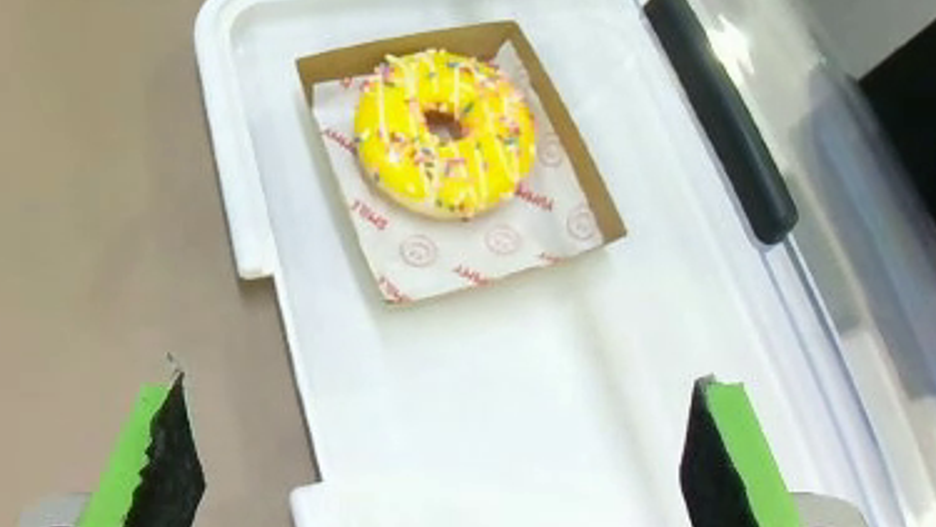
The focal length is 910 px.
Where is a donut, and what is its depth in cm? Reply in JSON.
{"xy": [445, 131], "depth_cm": 45.3}
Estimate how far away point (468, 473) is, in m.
0.385
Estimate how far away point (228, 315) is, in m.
0.414
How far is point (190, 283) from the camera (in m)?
0.420
